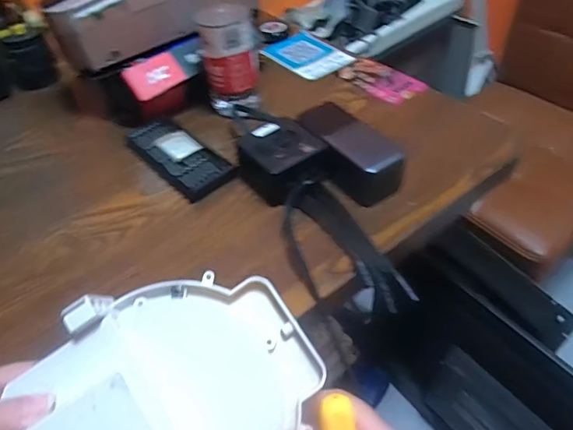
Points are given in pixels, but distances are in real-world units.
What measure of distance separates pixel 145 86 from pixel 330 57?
29.1 centimetres

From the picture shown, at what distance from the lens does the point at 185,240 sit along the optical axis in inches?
18.18

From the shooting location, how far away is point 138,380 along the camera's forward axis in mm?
247

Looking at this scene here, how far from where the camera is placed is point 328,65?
26.72 inches

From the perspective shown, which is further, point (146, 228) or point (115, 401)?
point (146, 228)

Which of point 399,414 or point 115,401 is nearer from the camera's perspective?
point 115,401

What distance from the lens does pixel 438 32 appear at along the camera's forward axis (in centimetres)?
104.7

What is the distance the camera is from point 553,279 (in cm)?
132.2

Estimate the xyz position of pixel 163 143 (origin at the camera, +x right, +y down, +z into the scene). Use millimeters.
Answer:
(-148, -86, 545)

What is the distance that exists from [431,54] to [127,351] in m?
1.030

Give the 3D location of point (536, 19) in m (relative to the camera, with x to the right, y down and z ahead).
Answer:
(0.534, -0.417, 0.963)

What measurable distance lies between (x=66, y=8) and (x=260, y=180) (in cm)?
29.3

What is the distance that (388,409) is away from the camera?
107.4 centimetres

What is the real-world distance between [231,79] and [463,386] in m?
0.660

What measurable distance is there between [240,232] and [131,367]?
9.00 inches

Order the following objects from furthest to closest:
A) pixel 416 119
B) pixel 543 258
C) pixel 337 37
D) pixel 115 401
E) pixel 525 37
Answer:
pixel 525 37 → pixel 337 37 → pixel 543 258 → pixel 416 119 → pixel 115 401

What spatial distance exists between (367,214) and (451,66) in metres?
0.769

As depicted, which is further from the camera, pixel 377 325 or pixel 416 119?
pixel 377 325

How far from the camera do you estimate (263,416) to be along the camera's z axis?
250 millimetres

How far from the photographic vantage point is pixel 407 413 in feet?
3.433

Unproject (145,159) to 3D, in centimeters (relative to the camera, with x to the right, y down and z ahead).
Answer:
(-17.4, -6.8, 55.3)

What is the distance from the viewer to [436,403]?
0.909m

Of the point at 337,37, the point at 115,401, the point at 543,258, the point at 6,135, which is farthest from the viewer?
the point at 337,37
